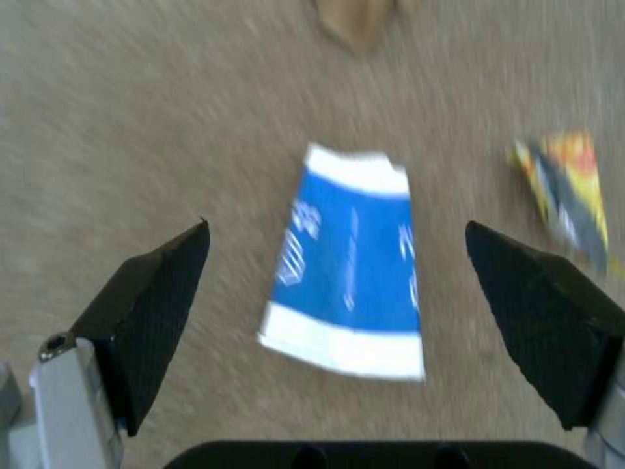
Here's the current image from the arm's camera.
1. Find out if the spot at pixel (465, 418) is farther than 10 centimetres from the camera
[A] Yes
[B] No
A
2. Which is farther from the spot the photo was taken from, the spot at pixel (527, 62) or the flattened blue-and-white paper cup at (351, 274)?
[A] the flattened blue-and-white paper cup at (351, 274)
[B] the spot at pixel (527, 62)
B
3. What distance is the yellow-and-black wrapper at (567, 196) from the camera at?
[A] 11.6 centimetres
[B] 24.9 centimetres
B
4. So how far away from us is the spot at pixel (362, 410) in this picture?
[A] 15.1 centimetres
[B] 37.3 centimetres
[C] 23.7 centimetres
C
